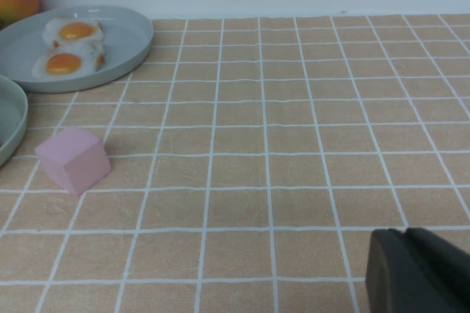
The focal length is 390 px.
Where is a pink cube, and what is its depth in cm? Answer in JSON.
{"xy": [72, 158], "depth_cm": 28.7}
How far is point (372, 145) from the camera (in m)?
0.340
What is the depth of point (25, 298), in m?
0.245
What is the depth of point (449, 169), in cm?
31.7
